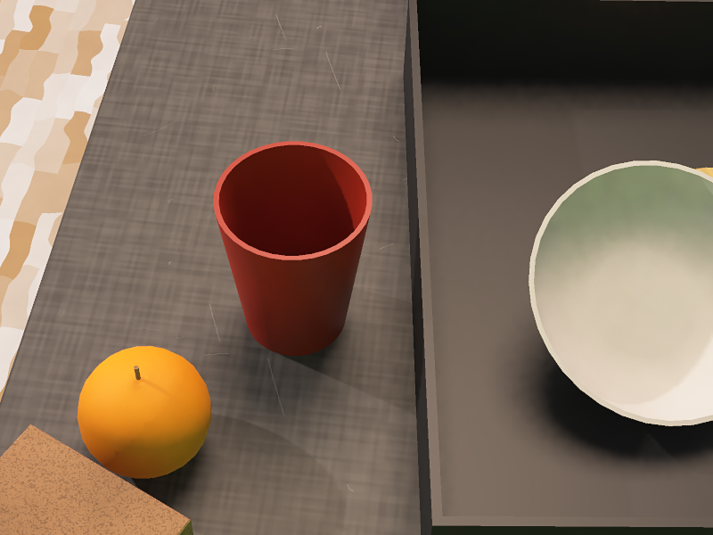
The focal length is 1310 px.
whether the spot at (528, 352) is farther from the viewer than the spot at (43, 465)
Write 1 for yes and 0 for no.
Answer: 1
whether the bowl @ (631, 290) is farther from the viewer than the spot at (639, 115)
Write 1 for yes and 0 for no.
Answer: 0
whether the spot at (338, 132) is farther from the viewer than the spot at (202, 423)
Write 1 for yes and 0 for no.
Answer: 1
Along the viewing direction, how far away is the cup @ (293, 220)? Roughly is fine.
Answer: 792 millimeters.
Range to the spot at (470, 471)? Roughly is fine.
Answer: 741 millimeters.
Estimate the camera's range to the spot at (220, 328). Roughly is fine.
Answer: 803 millimeters.
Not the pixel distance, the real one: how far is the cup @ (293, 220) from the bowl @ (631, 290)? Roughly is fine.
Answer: 208 millimeters.
